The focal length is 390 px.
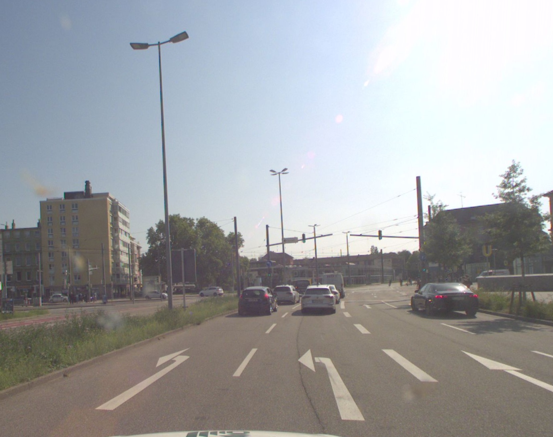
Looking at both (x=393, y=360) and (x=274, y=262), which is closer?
(x=393, y=360)

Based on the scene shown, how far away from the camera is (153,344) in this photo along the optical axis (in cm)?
983

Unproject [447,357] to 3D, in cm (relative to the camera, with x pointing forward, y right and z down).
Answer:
(817, 336, 277)

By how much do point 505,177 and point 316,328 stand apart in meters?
11.0

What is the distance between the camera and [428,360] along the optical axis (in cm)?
787

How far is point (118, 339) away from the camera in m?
8.73

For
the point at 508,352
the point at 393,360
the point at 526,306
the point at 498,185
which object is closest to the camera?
the point at 393,360

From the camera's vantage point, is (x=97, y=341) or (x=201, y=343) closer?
(x=97, y=341)

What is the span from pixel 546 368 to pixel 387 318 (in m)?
9.58

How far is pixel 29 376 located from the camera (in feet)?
17.8

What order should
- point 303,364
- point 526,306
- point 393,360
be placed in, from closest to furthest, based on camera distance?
point 303,364, point 393,360, point 526,306

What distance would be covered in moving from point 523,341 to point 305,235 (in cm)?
2796

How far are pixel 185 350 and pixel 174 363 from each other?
1.52 metres

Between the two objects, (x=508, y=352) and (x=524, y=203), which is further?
(x=524, y=203)

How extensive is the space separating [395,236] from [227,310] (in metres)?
22.0

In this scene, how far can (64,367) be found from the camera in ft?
20.4

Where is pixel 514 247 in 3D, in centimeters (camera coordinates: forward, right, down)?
(1833, 981, 134)

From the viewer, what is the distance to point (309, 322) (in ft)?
50.2

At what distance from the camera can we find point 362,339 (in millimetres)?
10520

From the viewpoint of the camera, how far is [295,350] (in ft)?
29.1

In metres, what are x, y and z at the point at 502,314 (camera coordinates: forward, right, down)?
(17.62, 9.21, 4.04)

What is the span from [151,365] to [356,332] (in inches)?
280

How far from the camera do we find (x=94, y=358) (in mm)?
7155
